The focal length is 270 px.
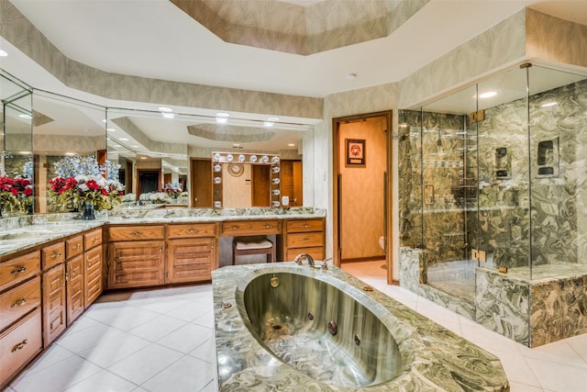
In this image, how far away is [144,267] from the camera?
2.98 metres

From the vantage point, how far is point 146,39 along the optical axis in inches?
86.5

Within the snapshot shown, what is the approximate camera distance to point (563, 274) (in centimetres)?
211

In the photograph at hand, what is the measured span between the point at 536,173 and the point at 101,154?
15.4ft

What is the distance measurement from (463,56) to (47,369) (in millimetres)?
3939

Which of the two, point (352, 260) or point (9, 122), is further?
point (352, 260)

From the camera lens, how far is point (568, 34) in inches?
80.5

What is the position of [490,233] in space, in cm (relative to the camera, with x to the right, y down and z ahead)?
(227, 43, 306)

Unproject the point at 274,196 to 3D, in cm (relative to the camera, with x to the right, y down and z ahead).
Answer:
(-28, 0, 391)

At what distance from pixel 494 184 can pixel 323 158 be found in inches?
80.8

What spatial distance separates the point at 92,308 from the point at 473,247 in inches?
161

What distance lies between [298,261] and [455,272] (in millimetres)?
2083

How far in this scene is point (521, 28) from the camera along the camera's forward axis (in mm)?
1917

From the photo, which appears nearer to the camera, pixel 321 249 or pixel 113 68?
pixel 113 68

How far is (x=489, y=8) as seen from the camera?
1898 mm

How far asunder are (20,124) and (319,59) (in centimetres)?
286

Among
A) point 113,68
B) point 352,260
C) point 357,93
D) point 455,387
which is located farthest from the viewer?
point 352,260

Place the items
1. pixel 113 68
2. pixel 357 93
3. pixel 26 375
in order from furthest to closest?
1. pixel 357 93
2. pixel 113 68
3. pixel 26 375

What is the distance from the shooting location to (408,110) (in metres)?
3.21

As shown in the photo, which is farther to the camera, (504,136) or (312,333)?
(504,136)

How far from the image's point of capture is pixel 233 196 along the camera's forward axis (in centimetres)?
370

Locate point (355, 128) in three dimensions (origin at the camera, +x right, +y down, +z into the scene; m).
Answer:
(0.99, -1.07, 4.22)

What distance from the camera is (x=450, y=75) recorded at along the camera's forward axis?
2510 mm
